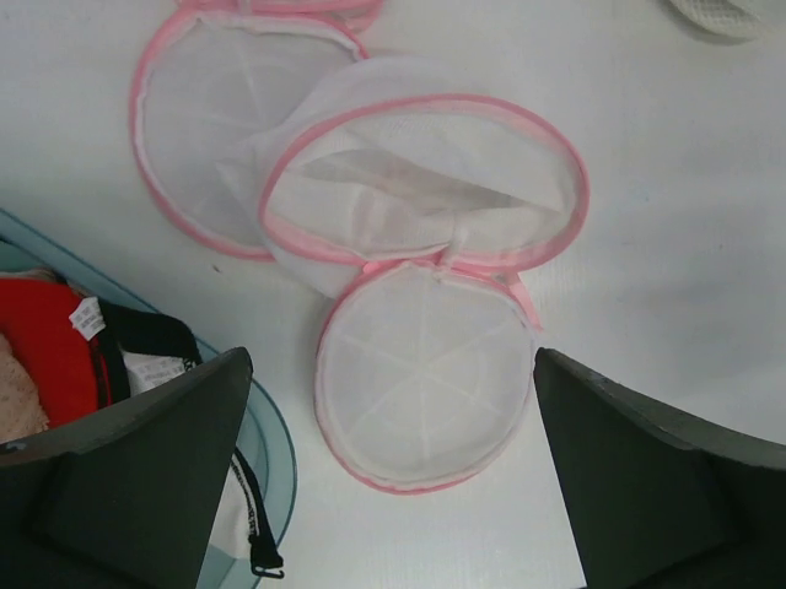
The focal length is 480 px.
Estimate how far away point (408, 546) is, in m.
0.35
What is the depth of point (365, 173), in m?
0.27
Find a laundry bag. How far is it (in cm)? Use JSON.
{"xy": [408, 189], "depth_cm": 27.7}
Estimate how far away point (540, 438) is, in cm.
36.0
